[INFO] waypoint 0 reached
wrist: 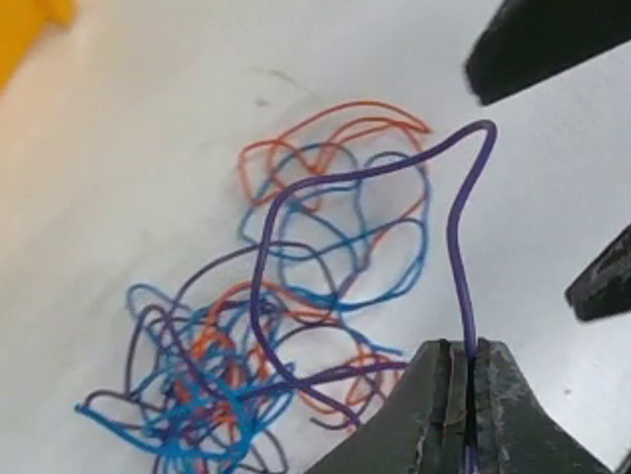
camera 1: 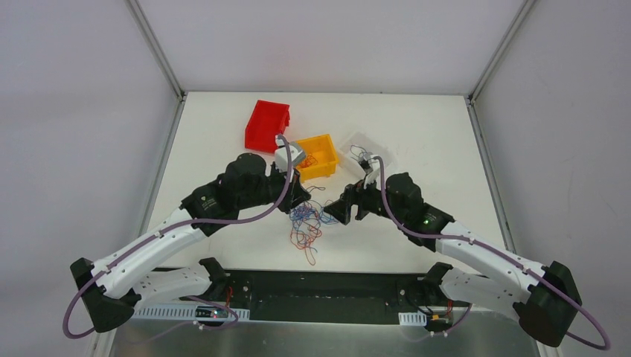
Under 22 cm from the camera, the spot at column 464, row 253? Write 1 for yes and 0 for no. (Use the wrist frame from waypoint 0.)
0

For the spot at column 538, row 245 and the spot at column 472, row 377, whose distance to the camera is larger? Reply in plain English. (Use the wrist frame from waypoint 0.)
Comparing the spot at column 538, row 245 with the spot at column 472, row 377, the object at greater depth is the spot at column 538, row 245.

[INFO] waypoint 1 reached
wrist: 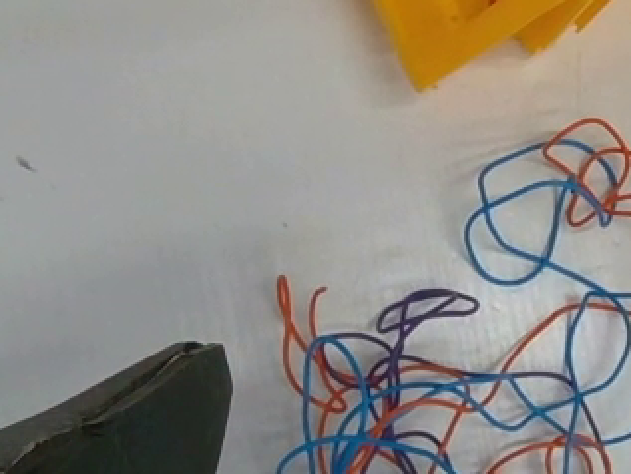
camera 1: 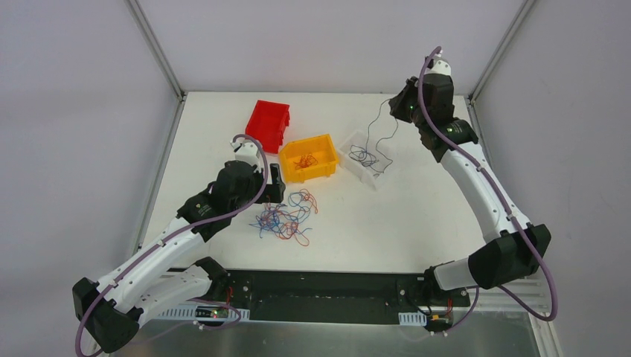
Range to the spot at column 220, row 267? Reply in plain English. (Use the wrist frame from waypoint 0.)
The distance between the lens and the spot at column 220, row 267 is 37.9 cm.

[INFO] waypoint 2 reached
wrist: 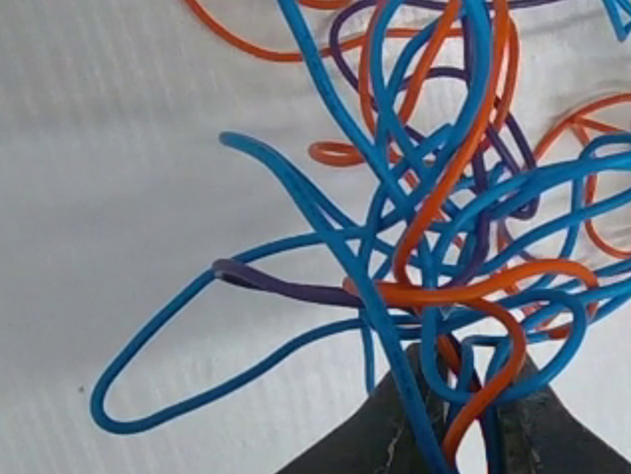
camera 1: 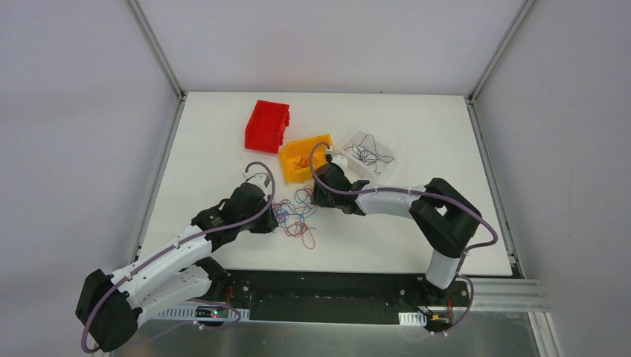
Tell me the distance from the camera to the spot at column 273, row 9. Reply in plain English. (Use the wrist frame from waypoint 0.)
The range from the camera to the spot at column 273, row 9 is 40.7 cm.

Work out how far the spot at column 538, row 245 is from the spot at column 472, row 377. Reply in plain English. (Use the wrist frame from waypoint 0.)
The distance of the spot at column 538, row 245 from the spot at column 472, row 377 is about 28.6 cm.

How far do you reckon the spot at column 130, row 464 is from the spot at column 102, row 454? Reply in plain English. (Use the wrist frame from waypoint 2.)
The direct distance between the spot at column 130, row 464 and the spot at column 102, row 454 works out to 0.6 cm.

